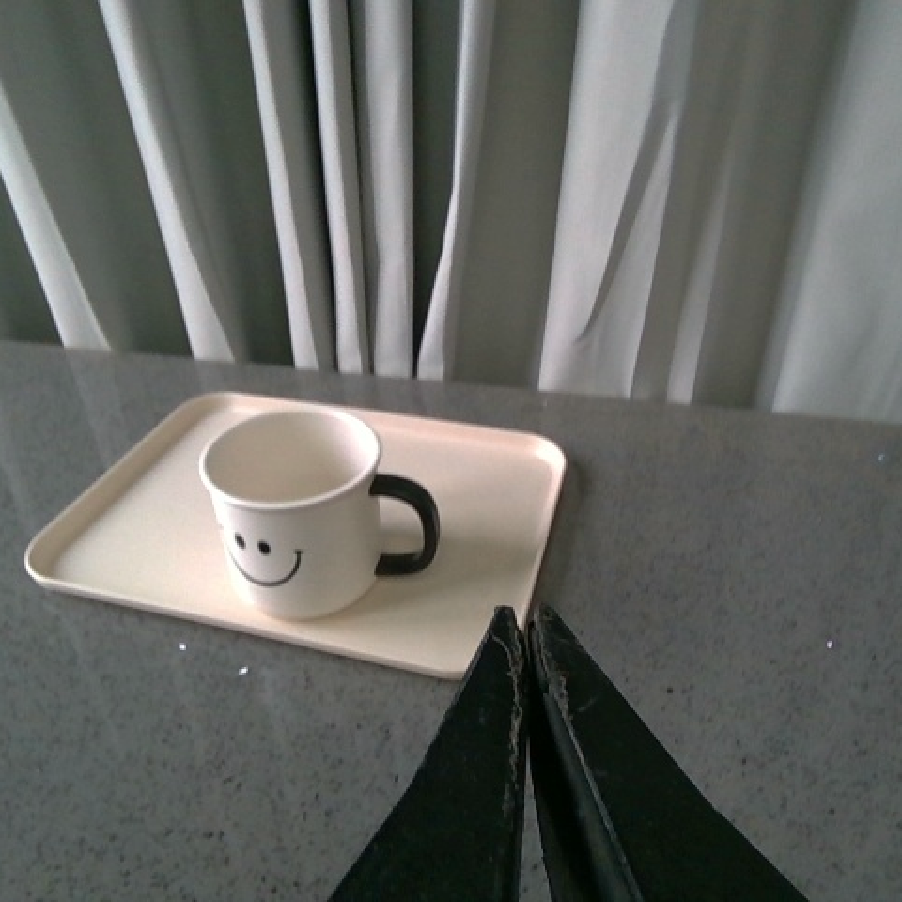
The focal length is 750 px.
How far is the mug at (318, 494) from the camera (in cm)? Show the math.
Real size ≈ 11.7 cm
Edges: (292, 408), (352, 602)
Size in pixels = sqrt((352 - 292)^2 + (602 - 408)^2) = 203 px
Depth = focal length * real size / size in pixels = 750 * 11.7 / 203 = 43.2 cm
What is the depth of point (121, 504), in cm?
50.3
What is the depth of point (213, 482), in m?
0.38
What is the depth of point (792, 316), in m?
0.57
